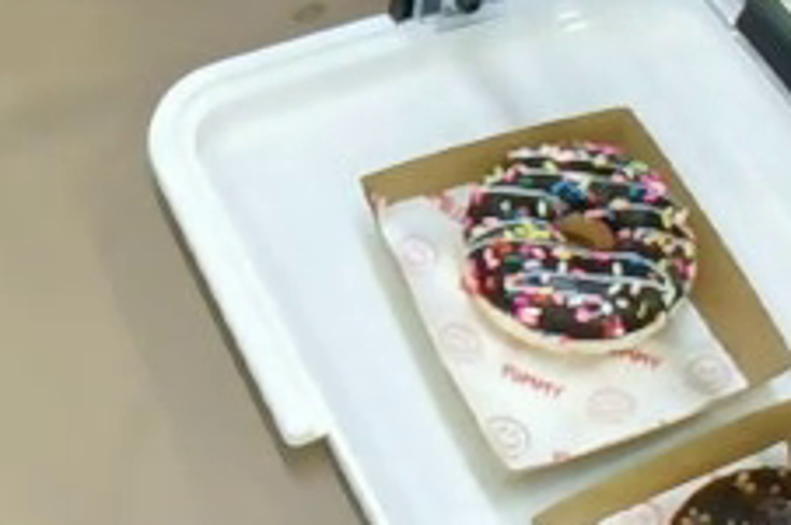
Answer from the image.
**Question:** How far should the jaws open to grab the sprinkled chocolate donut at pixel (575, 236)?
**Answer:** 9.1 cm.

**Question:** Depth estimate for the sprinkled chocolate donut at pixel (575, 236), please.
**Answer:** 49.5 cm.

